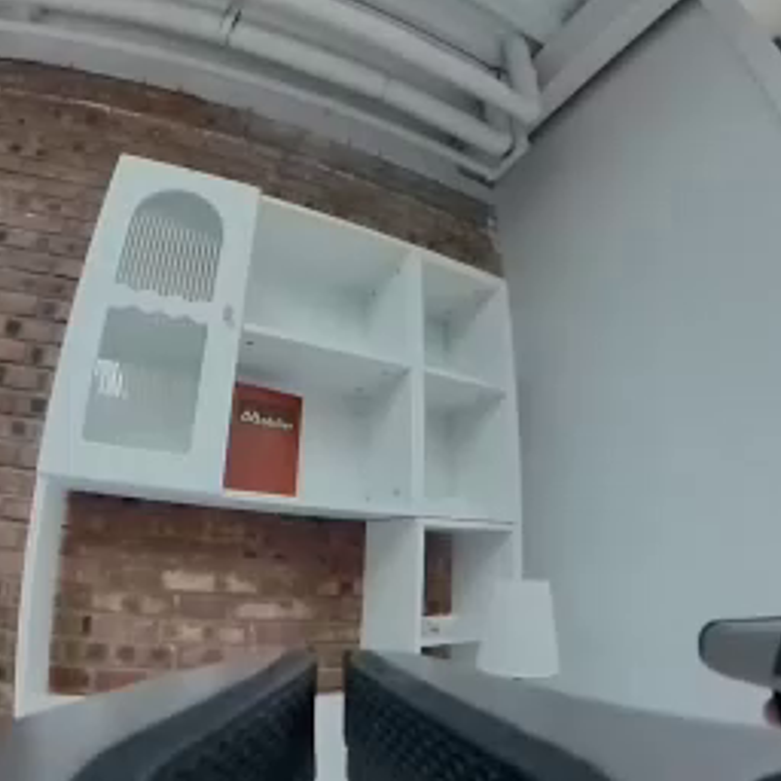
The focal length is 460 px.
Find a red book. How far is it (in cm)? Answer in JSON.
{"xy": [263, 437], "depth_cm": 101.0}
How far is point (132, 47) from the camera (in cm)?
112.1
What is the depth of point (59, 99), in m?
1.150
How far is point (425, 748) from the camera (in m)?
0.074
